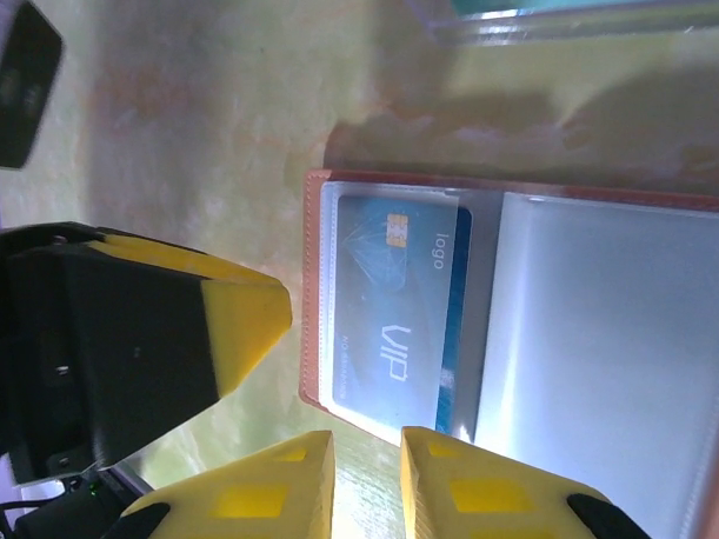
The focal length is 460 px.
distance from camera to the surface at [73, 247]?
12.2 centimeters.
If I'm looking through this camera, how far away is the surface at [690, 470]?
11.3 centimeters.
If you stretched a string from the surface at [73, 247] straight to the surface at [557, 427], how long would it be?
14.3 centimeters.
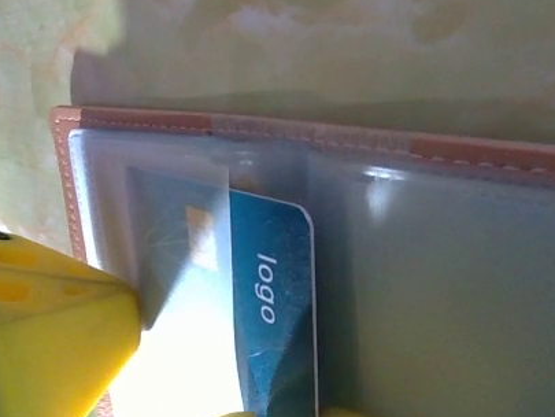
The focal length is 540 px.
distance from camera to the surface at [377, 405]?
8.9 centimeters.
If I'm looking through this camera, how far away is the surface at [248, 336]?
9.7 centimeters.
If you stretched a string from the surface at [267, 342] straight to the surface at [248, 336], how long would it be?
0.5 centimeters.
